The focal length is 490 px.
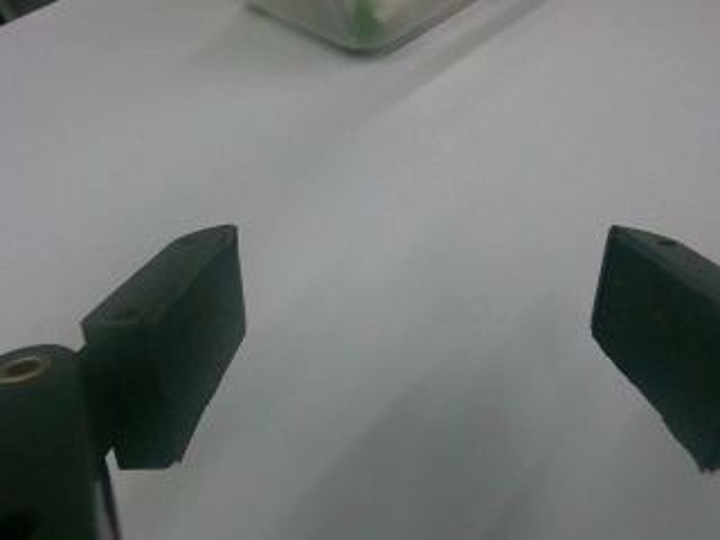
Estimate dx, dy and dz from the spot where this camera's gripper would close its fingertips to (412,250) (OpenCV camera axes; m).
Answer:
(0.002, -0.008, 0.053)

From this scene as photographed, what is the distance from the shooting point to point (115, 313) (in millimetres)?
75

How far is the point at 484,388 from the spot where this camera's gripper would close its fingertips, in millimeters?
40

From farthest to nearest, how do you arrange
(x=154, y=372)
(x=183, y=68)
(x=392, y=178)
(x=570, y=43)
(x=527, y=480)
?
(x=183, y=68) → (x=570, y=43) → (x=392, y=178) → (x=527, y=480) → (x=154, y=372)

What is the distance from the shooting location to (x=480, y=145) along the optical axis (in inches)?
7.51

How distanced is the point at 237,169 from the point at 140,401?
0.474 feet

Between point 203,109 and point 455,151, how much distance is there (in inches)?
5.01

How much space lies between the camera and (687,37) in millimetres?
213

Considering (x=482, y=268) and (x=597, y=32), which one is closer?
(x=482, y=268)

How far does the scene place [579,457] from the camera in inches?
4.55

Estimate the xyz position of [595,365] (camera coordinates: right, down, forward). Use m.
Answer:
(0.064, 0.026, 0.129)

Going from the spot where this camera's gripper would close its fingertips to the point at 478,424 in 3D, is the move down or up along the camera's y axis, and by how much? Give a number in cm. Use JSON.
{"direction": "down", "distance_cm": 3.8}

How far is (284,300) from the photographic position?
0.526 ft

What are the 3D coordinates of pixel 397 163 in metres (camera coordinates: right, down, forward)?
(0.015, -0.042, 0.192)

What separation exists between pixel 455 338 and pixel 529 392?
0.083 ft

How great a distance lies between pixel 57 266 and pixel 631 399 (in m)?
0.198

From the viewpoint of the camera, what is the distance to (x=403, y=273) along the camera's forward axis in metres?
0.159

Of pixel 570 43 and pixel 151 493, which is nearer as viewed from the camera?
pixel 151 493

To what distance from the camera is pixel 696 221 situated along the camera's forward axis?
15.1 centimetres

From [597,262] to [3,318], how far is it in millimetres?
202

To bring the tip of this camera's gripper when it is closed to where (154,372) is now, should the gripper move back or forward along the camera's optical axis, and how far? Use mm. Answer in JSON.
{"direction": "back", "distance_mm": 36}

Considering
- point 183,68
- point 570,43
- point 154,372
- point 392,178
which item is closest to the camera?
point 154,372

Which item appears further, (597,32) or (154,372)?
(597,32)

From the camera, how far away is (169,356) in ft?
0.257

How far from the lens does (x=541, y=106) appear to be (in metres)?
0.199

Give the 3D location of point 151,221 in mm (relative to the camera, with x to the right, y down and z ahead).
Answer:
(-81, -19, 195)

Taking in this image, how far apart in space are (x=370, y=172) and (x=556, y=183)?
70 millimetres
